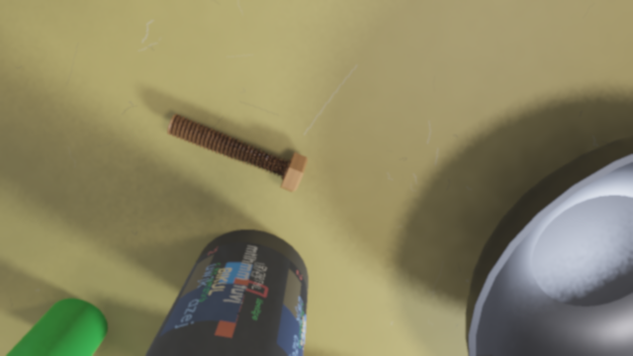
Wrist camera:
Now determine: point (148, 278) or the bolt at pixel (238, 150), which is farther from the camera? Point (148, 278).
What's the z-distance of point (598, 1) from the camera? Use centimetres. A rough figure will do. 19 centimeters.
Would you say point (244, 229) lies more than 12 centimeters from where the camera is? Yes.
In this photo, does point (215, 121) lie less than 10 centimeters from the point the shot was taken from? No.
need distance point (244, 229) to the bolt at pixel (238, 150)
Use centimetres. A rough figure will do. 5 centimeters.
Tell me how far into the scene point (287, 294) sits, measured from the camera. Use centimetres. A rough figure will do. 21 centimeters.
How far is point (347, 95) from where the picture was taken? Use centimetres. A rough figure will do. 21 centimeters.
